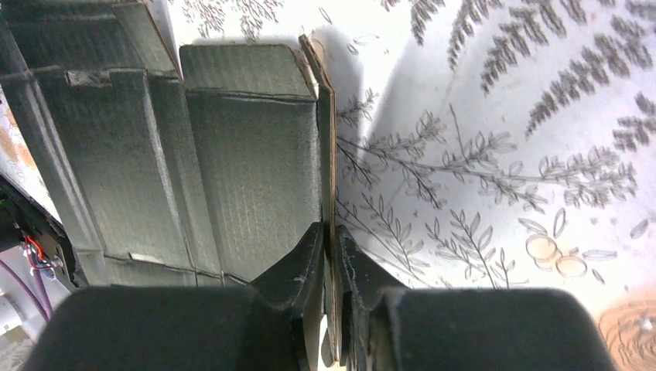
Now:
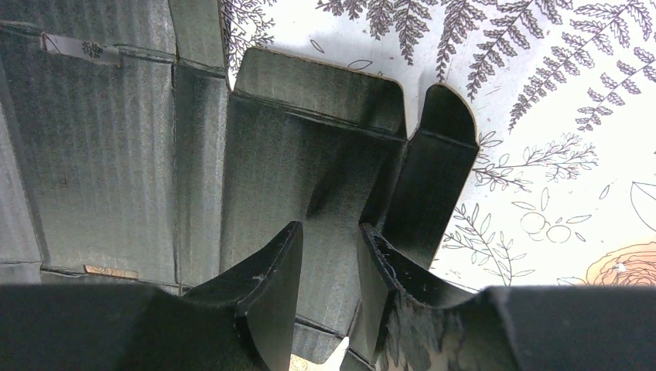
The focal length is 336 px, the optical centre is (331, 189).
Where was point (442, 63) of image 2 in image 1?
[455, 45]
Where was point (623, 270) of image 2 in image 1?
[649, 327]
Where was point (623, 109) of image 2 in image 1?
out of view
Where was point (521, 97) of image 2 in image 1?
[545, 95]
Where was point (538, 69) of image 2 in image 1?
[572, 63]
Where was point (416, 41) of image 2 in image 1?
[429, 16]
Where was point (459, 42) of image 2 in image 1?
[479, 20]
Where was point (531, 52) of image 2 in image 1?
[567, 39]
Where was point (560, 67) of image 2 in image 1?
[603, 63]
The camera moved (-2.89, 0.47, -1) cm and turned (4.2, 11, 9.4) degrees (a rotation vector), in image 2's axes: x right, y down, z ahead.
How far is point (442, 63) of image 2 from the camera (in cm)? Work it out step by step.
In image 1: (455, 45)
Lens distortion: small
Corrected for the turn = (455, 45) rotated by (-4.2, -11, -9.4) degrees = (363, 67)
Disparity in x = 363 − 442 = -79 px
Pixels from centre = 363 − 331 = 32 px
Depth = (focal length × move right − pixels from centre × move ahead) ÷ disparity = (336 × (-2.89) − 32 × (-1)) ÷ (-79) = (-971.04 − (-32)) ÷ (-79) = -939.04 ÷ (-79) = 11.9 cm
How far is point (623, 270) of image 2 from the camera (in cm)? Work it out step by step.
In image 1: (649, 327)
Lens distortion: small
Corrected for the turn = (649, 327) rotated by (-4.2, -11, -9.4) degrees = (567, 291)
Disparity in x = 567 − 623 = -56 px
Pixels from centre = 567 − 331 = 236 px
Depth = (focal length × move right − pixels from centre × move ahead) ÷ disparity = (336 × (-2.89) − 236 × (-1)) ÷ (-56) = (-971.04 − (-236)) ÷ (-56) = -735.04 ÷ (-56) = 13.1 cm
